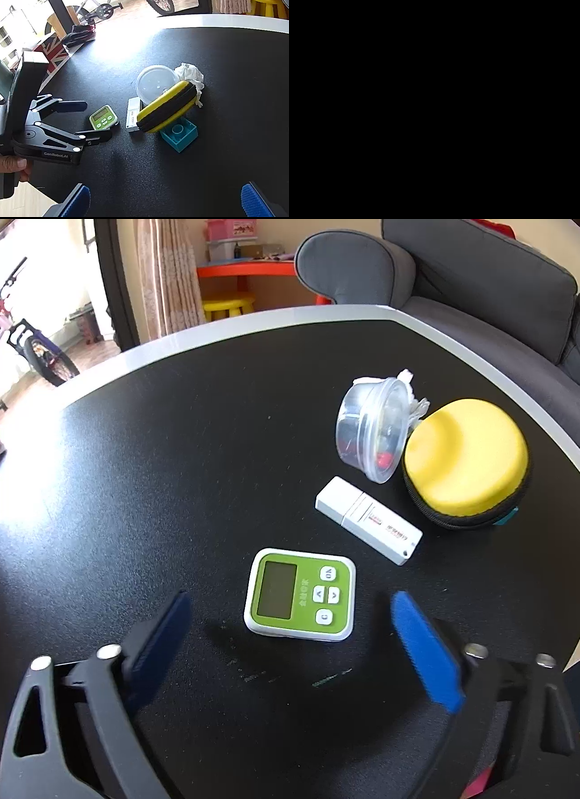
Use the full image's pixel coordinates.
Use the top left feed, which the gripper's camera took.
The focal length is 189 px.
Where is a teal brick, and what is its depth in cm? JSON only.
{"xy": [179, 133], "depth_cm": 21.0}
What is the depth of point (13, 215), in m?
0.74
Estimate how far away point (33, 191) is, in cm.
80.2
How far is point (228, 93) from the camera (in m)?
0.25
